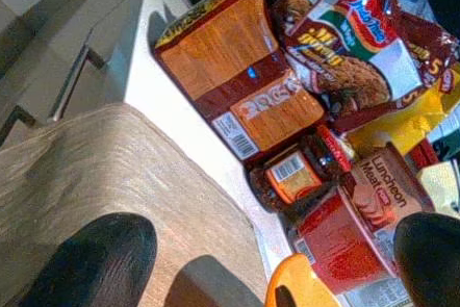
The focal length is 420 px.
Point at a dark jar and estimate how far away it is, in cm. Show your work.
Location: (295, 176)
Opposite edges: (258, 199), (341, 145)
Size in pixels = √((341 - 258)² + (199 - 145)²) = 99 px
Real size ≈ 11.0 cm
Distance from the camera = focal length × real size / size in pixels = 420 × 11.0 / 99 = 46.7 cm
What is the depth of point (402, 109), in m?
0.51
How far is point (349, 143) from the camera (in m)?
0.54
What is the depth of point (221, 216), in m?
0.34
